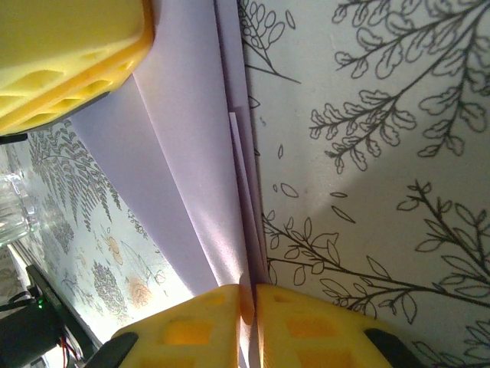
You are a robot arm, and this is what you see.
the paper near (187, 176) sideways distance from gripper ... Left by 2.0 centimeters.
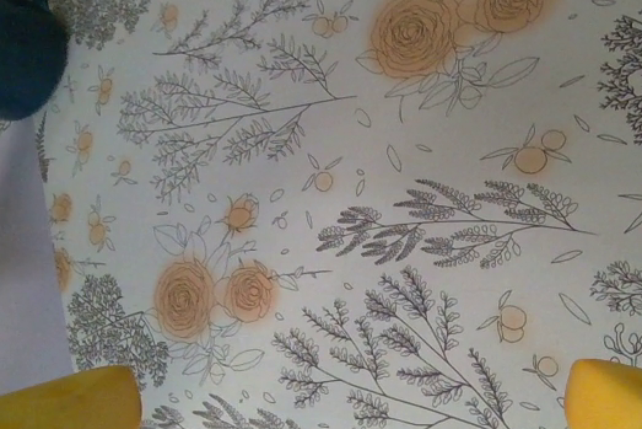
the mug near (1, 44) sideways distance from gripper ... Left by 20.2 centimeters.
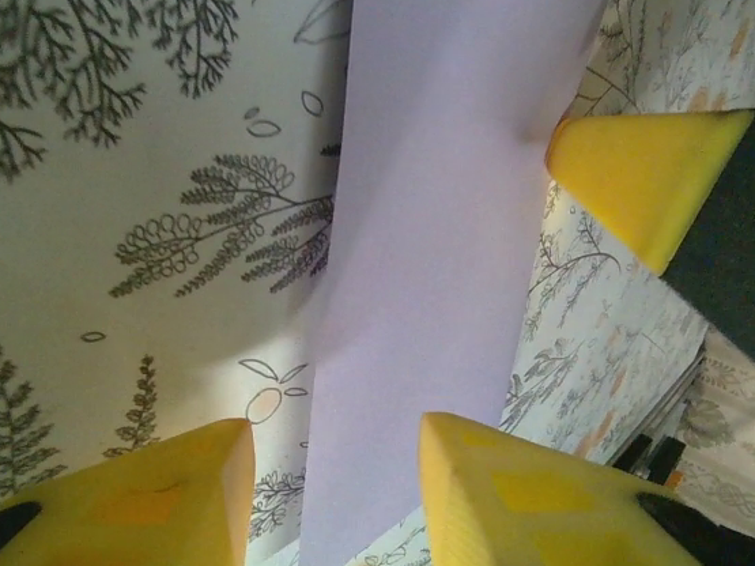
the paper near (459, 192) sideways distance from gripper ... Right by 3.0 centimeters.
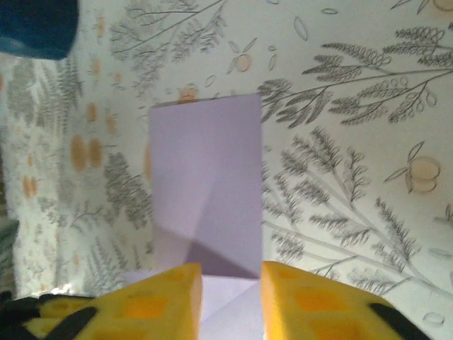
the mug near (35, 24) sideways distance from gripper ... Left by 17.3 centimeters.
